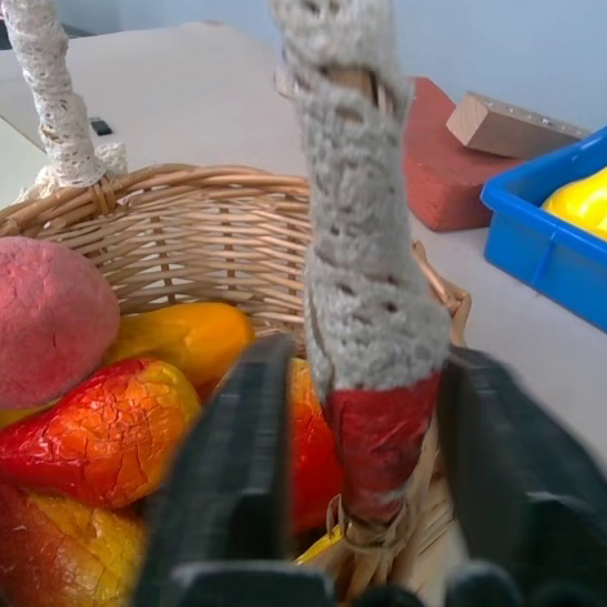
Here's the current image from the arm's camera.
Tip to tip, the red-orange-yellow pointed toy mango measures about 5.9 cm.
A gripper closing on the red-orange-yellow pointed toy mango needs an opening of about 4.0 cm.
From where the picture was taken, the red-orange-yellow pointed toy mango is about 15.4 cm away.
